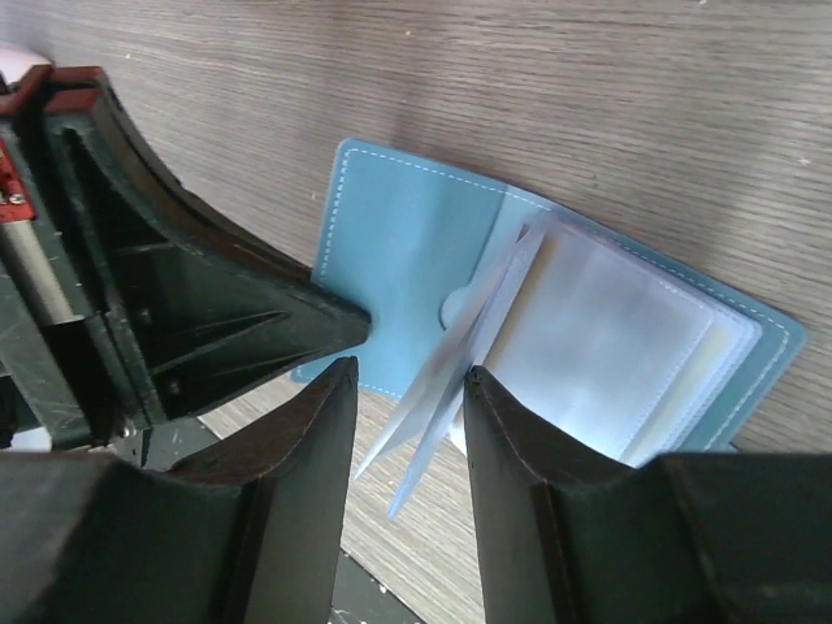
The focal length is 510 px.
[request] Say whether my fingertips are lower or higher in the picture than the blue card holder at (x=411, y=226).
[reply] The fingertips are lower in the picture.
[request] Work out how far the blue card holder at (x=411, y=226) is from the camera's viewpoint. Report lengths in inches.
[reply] Its depth is about 7.3 in.
